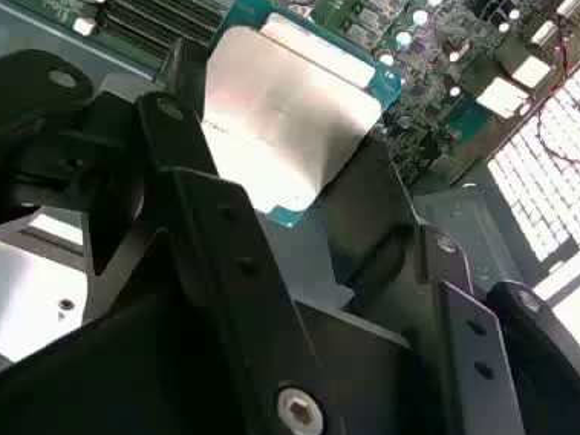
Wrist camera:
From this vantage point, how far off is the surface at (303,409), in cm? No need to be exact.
7 cm

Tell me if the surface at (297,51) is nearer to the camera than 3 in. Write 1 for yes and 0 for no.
0

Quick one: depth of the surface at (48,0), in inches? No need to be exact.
12 in

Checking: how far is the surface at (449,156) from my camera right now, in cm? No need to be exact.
35 cm

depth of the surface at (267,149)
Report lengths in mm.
147 mm

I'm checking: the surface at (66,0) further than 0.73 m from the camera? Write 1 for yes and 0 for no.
0

